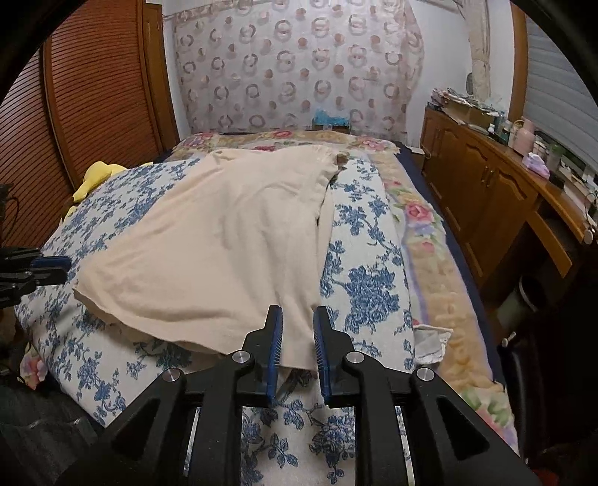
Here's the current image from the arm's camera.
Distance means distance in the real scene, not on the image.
1. Between point (260, 245) and point (128, 402), how far is it?
Straight line: 19.0 centimeters.
2. Point (416, 377) and point (218, 285): distance?
Looks like 16.6 centimeters.
3. how far point (316, 153) from point (424, 301)
~39.2 centimeters
4. In this image, is point (316, 153) over 50 centimeters away from the camera?
no
5. Tell me the distance from the viewpoint to point (142, 372).
The camera is 15.0 centimeters from point (142, 372).
6. How far does the camera sit from point (218, 285)?
19.0 centimeters or so.
